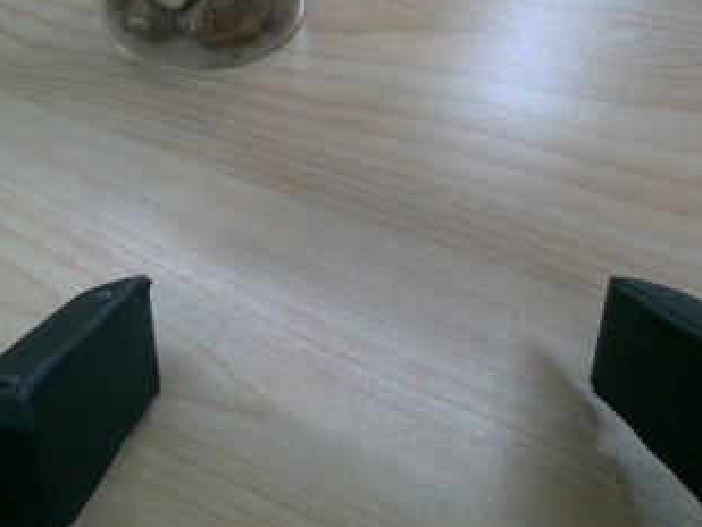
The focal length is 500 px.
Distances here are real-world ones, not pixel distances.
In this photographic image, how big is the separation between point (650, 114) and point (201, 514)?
0.155 meters

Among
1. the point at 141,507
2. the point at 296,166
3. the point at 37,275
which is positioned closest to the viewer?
the point at 141,507

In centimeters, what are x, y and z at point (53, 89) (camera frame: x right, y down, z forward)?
(-8.2, -4.8, 13.3)

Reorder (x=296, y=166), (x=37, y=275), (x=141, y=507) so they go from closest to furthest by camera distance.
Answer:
(x=141, y=507)
(x=37, y=275)
(x=296, y=166)

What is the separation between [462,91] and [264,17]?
0.060 metres

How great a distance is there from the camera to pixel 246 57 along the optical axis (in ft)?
0.466

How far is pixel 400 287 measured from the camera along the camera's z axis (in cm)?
11.1

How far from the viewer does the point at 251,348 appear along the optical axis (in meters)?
0.101

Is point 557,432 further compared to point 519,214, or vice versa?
point 519,214

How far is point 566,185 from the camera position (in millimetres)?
130

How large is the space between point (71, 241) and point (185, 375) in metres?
0.043

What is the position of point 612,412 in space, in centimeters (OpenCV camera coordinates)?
(5.3, 3.0, 10.1)

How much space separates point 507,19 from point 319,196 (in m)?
0.096

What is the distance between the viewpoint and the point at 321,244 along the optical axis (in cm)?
11.5

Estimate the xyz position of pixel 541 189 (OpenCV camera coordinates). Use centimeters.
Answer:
(4.9, -1.9, 12.8)

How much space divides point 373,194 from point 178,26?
6.9cm

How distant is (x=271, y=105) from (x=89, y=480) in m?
0.103

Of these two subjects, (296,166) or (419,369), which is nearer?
(419,369)

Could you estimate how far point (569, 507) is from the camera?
0.091 meters

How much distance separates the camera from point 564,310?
0.366 ft

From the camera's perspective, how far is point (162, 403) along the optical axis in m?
0.094

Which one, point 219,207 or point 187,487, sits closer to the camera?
point 187,487

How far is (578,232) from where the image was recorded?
122mm
